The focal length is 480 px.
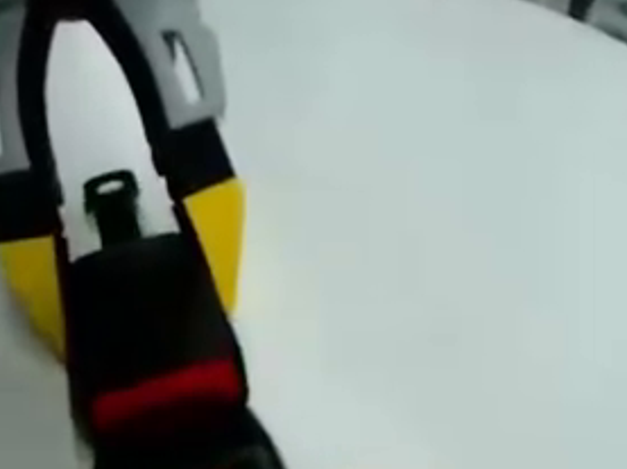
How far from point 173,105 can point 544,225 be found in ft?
0.634

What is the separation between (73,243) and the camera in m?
0.204

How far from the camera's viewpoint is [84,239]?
207 millimetres

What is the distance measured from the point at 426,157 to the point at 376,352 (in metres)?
0.152

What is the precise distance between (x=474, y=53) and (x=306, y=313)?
16.93 inches

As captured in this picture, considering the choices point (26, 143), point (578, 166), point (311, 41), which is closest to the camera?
point (26, 143)

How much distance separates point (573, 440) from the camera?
0.455 feet

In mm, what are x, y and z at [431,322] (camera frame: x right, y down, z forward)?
(46, 32, 178)

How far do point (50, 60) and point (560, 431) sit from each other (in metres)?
0.571

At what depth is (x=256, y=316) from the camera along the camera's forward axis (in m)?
0.175

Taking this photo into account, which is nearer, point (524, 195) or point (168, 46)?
point (168, 46)

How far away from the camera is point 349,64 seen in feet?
1.371

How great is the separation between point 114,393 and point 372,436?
0.079 metres

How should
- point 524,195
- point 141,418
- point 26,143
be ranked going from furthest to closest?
point 524,195, point 26,143, point 141,418

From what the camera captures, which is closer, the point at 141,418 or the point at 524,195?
the point at 141,418

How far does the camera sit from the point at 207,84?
155mm

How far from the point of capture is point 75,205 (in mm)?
229

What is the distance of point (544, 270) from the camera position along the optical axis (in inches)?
8.16

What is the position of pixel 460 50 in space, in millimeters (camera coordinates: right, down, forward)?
(172, -202, 491)

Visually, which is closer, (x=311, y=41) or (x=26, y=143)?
(x=26, y=143)

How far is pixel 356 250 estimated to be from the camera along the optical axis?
210 millimetres

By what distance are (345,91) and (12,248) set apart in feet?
0.927

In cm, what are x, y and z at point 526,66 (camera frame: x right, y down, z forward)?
(24.5, -18.6, 47.6)
